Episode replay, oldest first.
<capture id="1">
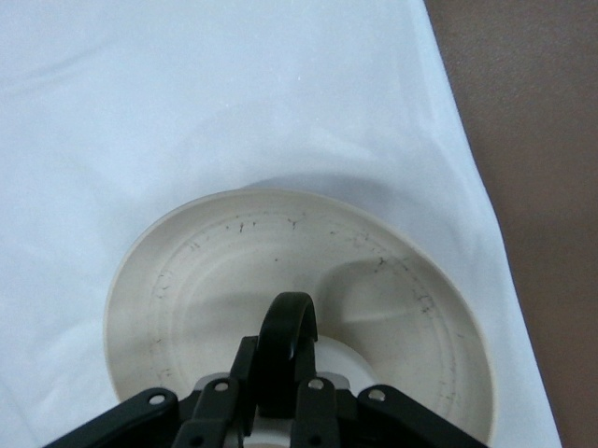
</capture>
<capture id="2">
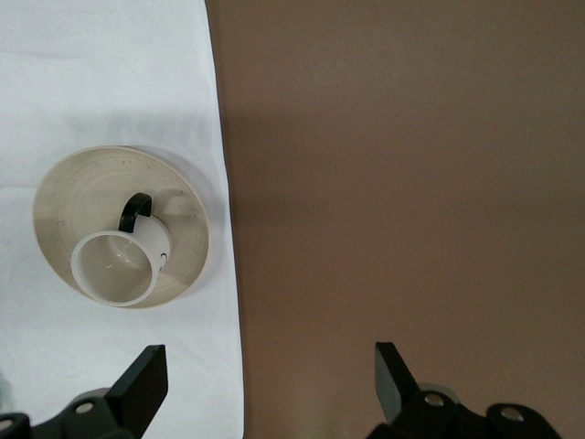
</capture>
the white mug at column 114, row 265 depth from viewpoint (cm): 48.5
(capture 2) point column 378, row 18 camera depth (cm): 40.6
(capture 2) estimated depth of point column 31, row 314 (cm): 52.7
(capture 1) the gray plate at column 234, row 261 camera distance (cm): 22.0
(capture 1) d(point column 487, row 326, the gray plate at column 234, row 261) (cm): 14.8
